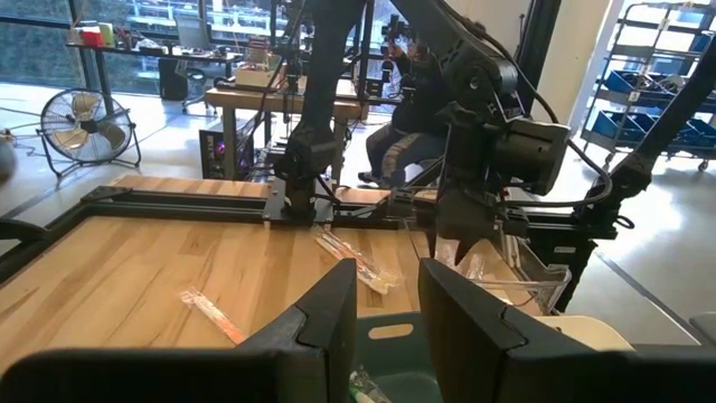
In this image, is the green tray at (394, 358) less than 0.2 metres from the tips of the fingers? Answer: No.
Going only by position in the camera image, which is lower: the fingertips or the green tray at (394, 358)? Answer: The green tray at (394, 358).
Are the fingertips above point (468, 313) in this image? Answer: Yes.
